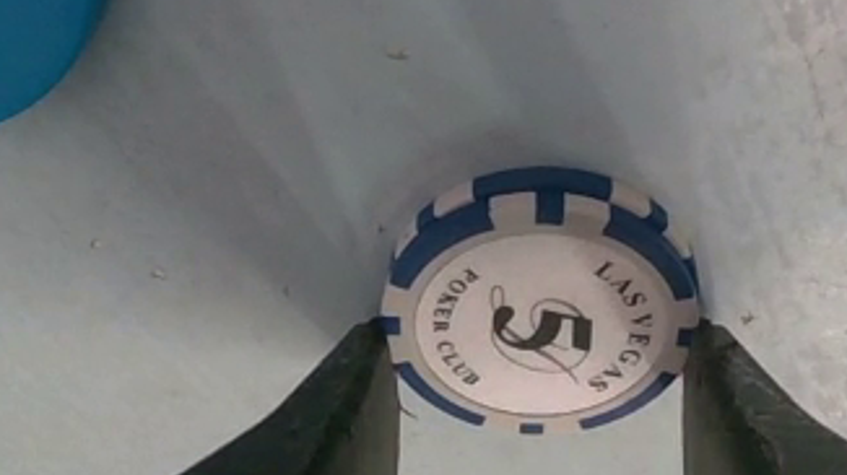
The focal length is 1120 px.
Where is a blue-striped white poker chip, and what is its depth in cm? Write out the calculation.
Position in the image: (544, 279)
Endpoints: (383, 299), (697, 299)
Span in the image = 697 - 383 = 314 px
True span ≈ 3.9 cm
Depth = focal length × true span / span in the image = 1120 × 3.9 / 314 = 13.9 cm
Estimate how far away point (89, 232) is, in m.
0.14
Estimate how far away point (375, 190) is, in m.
0.13
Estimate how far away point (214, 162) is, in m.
0.13
